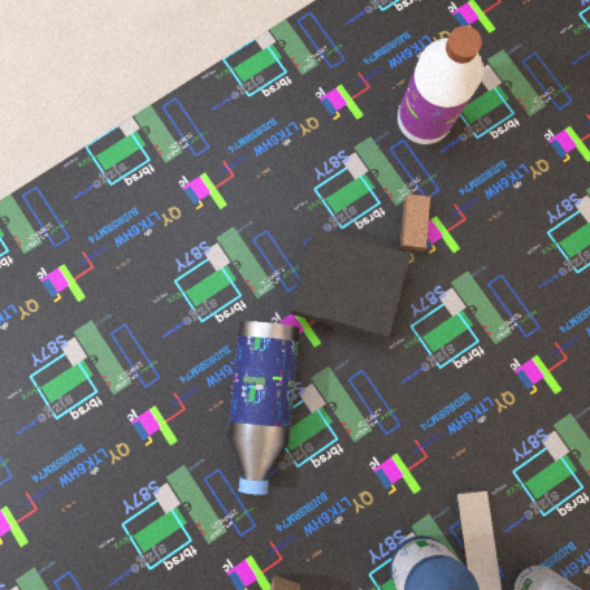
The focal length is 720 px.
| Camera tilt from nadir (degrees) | 7 |
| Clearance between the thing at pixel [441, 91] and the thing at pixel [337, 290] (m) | 0.138 |
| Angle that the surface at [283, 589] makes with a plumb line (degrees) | 1 |
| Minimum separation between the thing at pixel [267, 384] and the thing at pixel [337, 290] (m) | 0.015 |
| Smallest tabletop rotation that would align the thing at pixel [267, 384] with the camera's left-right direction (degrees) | 85 |
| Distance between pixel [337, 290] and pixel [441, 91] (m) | 0.224 |
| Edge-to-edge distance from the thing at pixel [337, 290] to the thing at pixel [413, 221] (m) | 0.012 |
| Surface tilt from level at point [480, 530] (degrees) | 0 |
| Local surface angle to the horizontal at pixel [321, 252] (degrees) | 0 |
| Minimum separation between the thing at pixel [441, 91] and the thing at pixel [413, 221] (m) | 0.068 |
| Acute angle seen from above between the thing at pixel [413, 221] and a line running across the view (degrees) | 84 |
